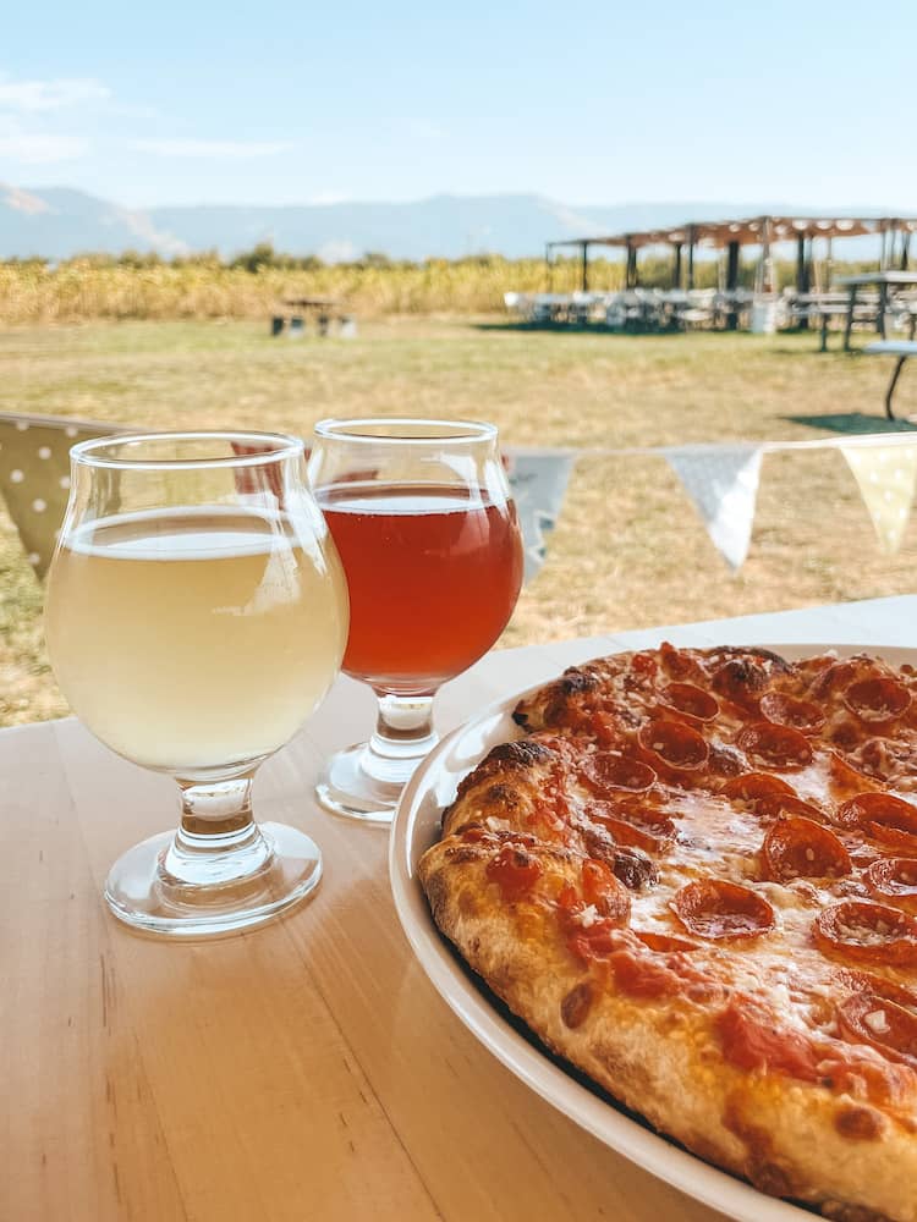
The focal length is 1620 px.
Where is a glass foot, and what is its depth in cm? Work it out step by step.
Location: (213, 884)
Edge pixels: (105, 898), (320, 867)
Size in pixels = √((320 − 105)² + (898 − 867)²) = 217 px
Physical size ≈ 5.9 cm
Distance = focal length × physical size / size in pixels = 1620 × 5.9 / 217 = 44.0 cm
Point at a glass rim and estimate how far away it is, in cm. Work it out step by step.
Location: (219, 461)
Edge pixels: (70, 453), (305, 446)
Size in pixels = √((305 − 70)² + (453 − 446)²) = 235 px
Physical size ≈ 6.1 cm
Distance = focal length × physical size / size in pixels = 1620 × 6.1 / 235 = 42.1 cm
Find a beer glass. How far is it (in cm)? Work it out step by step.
Location: (199, 653)
Edge pixels: (185, 433), (218, 931)
Size in pixels = √((218 − 185)² + (931 − 433)²) = 499 px
Physical size ≈ 12.7 cm
Distance = focal length × physical size / size in pixels = 1620 × 12.7 / 499 = 41.2 cm
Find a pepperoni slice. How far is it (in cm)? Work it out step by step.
Location: (721, 909)
Edge pixels: (671, 902), (774, 918)
Size in pixels = √((774 − 671)² + (918 − 902)²) = 104 px
Physical size ≈ 2.5 cm
Distance = focal length × physical size / size in pixels = 1620 × 2.5 / 104 = 38.9 cm
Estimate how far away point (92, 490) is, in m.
0.41
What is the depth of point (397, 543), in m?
0.49
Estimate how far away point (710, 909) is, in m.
0.39
